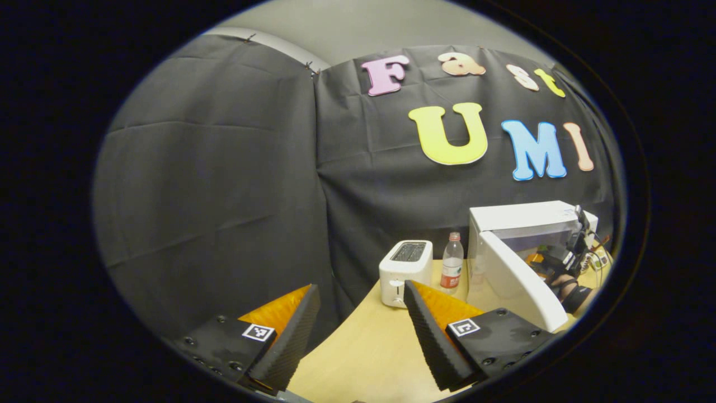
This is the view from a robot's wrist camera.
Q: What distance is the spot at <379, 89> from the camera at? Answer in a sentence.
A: The spot at <379, 89> is at a depth of 787 mm.
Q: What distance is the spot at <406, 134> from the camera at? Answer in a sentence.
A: The spot at <406, 134> is at a depth of 735 mm.
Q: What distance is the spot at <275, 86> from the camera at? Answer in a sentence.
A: The spot at <275, 86> is at a depth of 644 mm.
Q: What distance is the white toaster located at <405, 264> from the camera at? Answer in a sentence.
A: The white toaster located at <405, 264> is at a depth of 455 mm.
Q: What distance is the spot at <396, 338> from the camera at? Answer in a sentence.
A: The spot at <396, 338> is at a depth of 335 mm.
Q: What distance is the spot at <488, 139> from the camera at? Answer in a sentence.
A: The spot at <488, 139> is at a depth of 584 mm.
